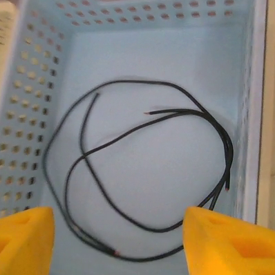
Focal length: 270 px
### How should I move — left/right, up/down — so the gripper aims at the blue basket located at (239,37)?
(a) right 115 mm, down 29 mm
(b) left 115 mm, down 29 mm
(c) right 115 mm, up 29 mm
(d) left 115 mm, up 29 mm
c

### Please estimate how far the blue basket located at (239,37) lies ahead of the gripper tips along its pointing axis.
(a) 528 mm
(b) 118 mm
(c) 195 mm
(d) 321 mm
c

